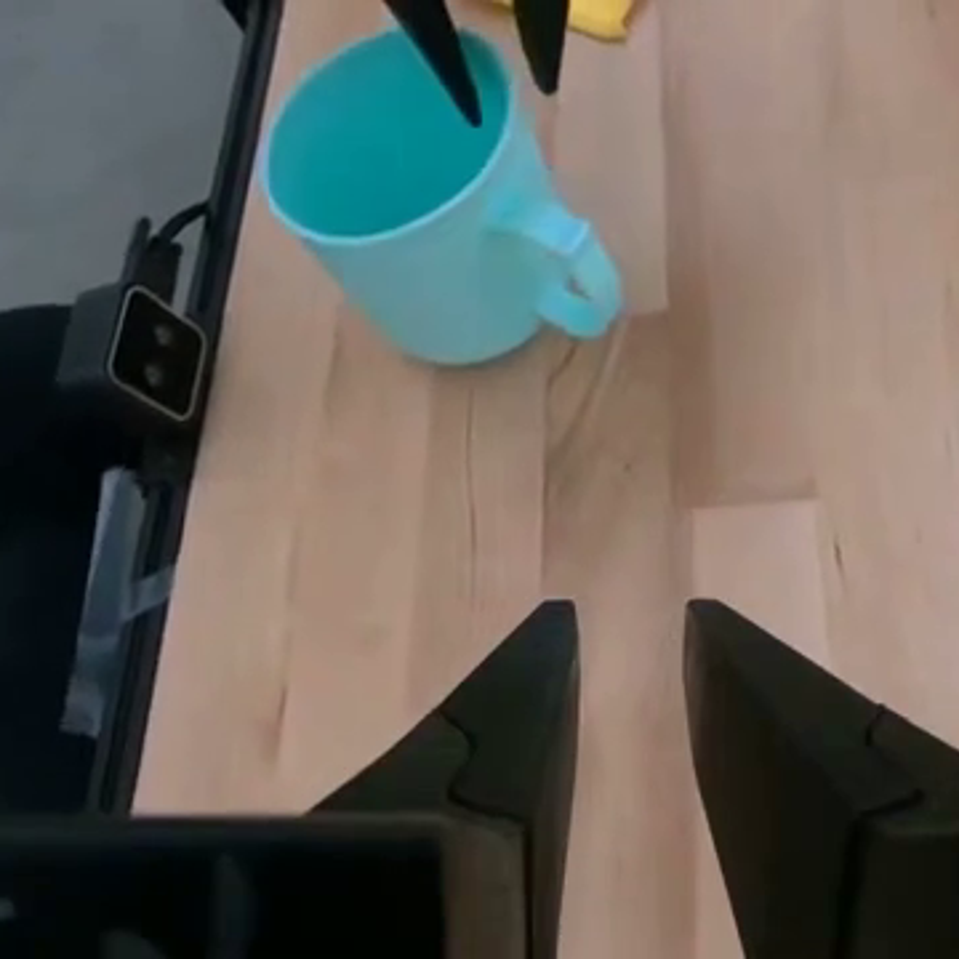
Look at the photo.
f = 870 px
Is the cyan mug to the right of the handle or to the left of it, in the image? Left
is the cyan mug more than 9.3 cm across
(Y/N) N
